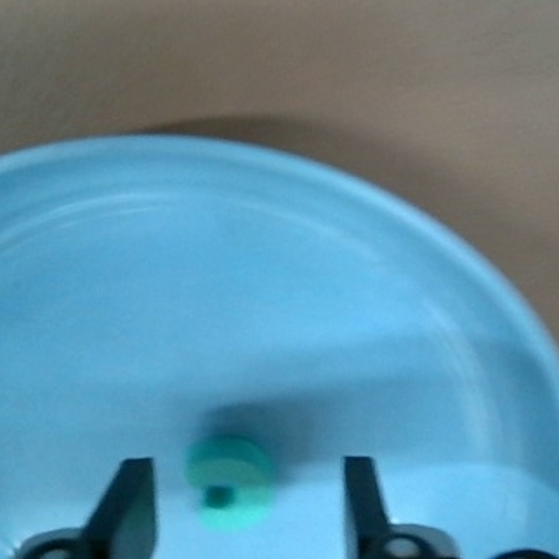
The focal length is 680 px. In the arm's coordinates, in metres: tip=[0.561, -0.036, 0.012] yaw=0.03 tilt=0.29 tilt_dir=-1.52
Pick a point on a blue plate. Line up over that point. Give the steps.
Blue plate: pixel (68, 309)
Spot straight below the gripper: (251, 460)
Error right in the image ≈ -0.044 m
Error up in the image ≈ 0.042 m
Image right, in the arm's axes = (cos(yaw), sin(yaw)) = (cos(0.03), sin(0.03)) = (1.000, 0.030)
Image up, in the arm's axes = (-sin(yaw), cos(yaw)) = (-0.030, 1.000)
Move = error right × image right + error up × image up = -0.044 × (1.000, 0.030) + 0.042 × (-0.030, 1.000) = (-0.045, 0.041) m
Target = tip + move = (0.561, -0.036) + (-0.045, 0.041) = (0.516, 0.005) m
Distance to move = √((-0.045)² + 0.041²) = 0.061 m
Lined up to begin with (within 0.02 m)? 0.061 ≥ 0.02, so no
